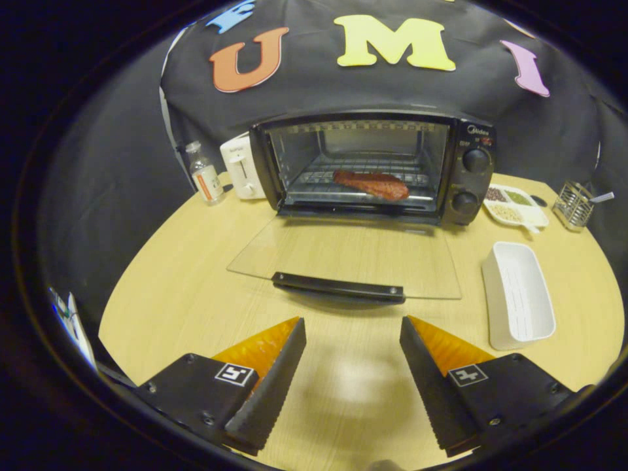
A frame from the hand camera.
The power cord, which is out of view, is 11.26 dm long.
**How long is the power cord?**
11.26 dm

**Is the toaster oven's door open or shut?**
Wide open

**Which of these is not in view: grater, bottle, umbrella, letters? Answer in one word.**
Umbrella

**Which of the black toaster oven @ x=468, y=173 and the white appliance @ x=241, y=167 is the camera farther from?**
the white appliance

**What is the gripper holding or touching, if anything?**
The gripper is not holding anything.

